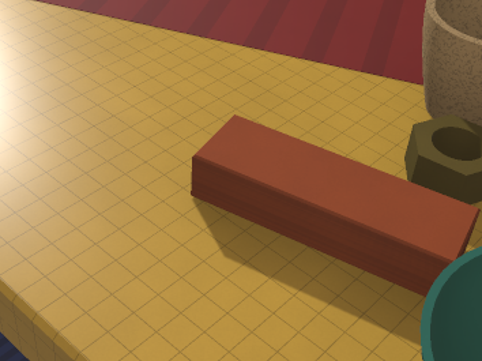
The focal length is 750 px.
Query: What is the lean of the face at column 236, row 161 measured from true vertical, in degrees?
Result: 90
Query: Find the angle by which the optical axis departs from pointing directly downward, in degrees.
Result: 49
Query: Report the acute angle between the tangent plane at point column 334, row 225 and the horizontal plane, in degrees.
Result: 90
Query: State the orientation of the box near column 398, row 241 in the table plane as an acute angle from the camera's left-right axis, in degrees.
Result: 29
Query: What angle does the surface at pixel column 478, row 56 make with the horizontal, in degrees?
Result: 84
